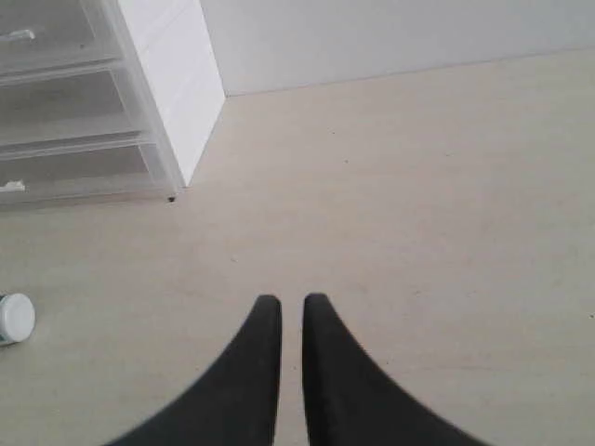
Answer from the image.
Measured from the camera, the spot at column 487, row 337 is 30.3 cm away.
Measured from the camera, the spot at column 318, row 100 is 65.7 cm away.
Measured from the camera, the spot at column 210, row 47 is 66.3 cm away.
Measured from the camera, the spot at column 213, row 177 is 53.1 cm away.
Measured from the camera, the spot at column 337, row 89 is 67.7 cm away.
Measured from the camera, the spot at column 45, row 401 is 32.1 cm away.
